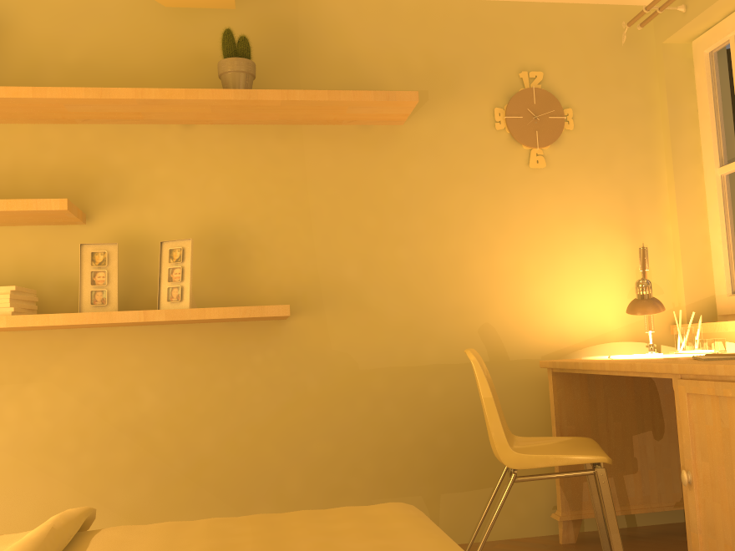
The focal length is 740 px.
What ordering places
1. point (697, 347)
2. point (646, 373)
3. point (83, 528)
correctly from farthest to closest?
1. point (697, 347)
2. point (646, 373)
3. point (83, 528)

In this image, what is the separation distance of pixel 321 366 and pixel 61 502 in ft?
3.57

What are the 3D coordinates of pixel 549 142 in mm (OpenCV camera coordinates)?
(792, -578, 3203)

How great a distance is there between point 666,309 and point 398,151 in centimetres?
136

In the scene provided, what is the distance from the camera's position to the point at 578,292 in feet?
10.4

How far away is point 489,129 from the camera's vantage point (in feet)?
10.5

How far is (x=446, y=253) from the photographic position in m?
3.10

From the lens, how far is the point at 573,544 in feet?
9.47

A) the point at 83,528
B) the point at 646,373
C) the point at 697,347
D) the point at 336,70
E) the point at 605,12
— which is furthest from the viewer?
the point at 605,12

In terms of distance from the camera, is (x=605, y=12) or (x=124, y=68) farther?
(x=605, y=12)

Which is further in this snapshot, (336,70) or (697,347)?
(336,70)

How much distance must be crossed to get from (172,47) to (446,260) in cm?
141

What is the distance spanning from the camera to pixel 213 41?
304 cm

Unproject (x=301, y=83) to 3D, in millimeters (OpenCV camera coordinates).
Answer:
(-272, -798, 3078)

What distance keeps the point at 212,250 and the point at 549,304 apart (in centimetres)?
143

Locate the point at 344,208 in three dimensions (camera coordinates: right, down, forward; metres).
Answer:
(-0.09, -0.28, 3.05)

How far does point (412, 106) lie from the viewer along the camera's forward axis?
2891mm

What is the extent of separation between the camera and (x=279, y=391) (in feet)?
9.62

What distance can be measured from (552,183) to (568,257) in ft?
1.08

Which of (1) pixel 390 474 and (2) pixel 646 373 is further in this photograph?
(1) pixel 390 474

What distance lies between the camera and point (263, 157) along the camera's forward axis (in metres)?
3.02

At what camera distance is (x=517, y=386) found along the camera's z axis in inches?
122

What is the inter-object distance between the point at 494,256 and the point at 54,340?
178 cm
